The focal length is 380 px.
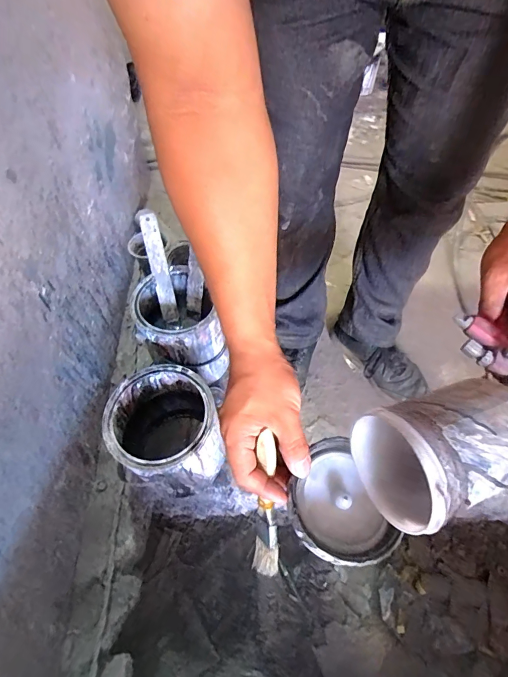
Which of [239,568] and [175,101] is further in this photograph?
[239,568]

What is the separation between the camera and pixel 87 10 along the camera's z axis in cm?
79.1

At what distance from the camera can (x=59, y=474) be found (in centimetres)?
59.0

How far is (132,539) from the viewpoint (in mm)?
671

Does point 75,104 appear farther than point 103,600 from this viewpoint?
Yes

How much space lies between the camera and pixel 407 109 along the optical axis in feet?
1.614

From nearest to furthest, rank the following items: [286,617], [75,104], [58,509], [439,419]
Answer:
[439,419]
[58,509]
[75,104]
[286,617]

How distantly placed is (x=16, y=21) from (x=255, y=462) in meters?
0.670

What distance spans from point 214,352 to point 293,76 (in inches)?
18.42

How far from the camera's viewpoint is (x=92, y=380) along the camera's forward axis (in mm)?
742

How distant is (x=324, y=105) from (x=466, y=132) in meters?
0.186

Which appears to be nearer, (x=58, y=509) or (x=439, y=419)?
(x=439, y=419)

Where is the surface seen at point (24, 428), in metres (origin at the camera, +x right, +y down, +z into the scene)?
(-0.298, 0.117, 0.497)

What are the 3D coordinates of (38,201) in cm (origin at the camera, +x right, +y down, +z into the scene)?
(-31.7, -20.1, 56.3)

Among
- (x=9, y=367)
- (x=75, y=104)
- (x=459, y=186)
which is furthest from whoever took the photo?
(x=75, y=104)

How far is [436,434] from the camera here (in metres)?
0.265

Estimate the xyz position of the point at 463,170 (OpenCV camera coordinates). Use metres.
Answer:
(0.282, -0.226, 0.515)

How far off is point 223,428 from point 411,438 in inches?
5.74

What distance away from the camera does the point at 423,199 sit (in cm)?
53.6

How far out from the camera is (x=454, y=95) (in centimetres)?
45.3

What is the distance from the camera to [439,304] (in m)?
0.961

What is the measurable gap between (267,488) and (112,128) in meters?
0.928

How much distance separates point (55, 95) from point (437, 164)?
609 millimetres
